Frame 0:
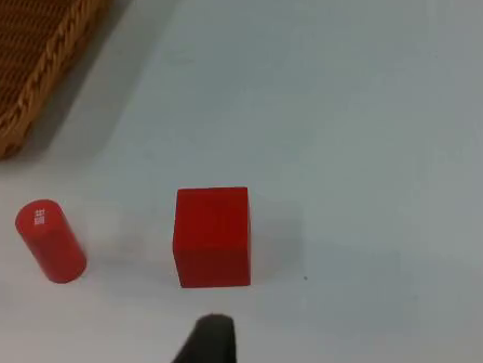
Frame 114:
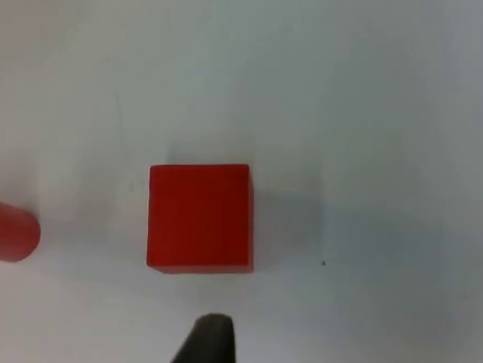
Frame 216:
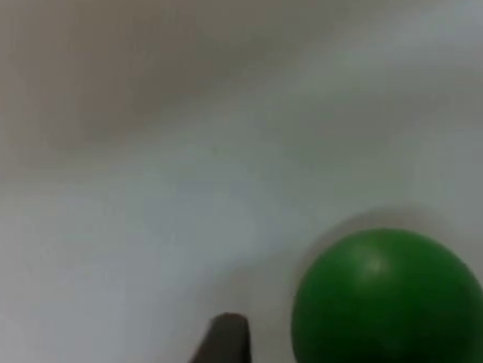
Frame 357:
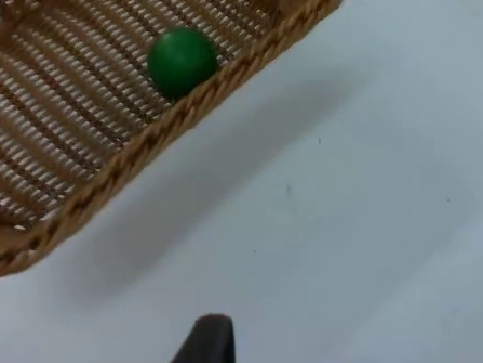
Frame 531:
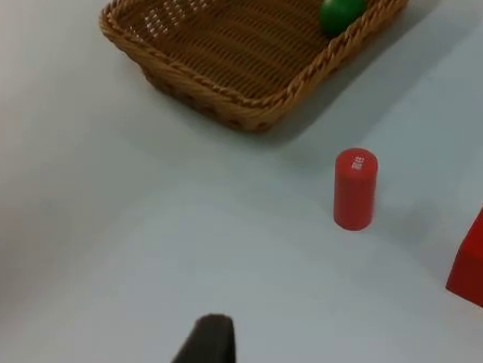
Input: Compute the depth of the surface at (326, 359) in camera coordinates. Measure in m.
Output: 0.415 metres
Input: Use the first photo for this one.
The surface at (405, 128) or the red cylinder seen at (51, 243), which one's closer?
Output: the red cylinder seen at (51, 243)
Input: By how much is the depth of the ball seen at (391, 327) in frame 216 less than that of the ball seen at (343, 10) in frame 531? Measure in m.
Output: 0.447 metres
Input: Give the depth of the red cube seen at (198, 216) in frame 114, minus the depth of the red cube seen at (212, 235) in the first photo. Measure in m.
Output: -0.103 metres
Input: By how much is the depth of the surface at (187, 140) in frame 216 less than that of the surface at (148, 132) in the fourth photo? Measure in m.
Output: 0.193 metres
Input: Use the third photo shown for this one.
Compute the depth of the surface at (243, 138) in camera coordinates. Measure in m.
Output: 0.168 metres
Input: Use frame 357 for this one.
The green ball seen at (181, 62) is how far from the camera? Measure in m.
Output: 0.433 metres
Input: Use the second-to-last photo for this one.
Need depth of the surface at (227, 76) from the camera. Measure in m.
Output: 0.384 metres
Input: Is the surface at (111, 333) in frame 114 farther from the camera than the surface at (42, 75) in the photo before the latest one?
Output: no
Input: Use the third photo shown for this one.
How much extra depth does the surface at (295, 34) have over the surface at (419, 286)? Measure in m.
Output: 0.044 metres
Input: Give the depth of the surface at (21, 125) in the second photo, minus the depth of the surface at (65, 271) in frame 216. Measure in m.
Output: 0.220 metres
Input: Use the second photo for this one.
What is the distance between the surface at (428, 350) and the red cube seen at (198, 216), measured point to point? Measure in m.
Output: 0.136 metres
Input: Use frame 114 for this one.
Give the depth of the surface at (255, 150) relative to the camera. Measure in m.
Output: 0.363 metres
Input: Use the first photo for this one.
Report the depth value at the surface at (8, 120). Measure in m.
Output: 0.493 metres
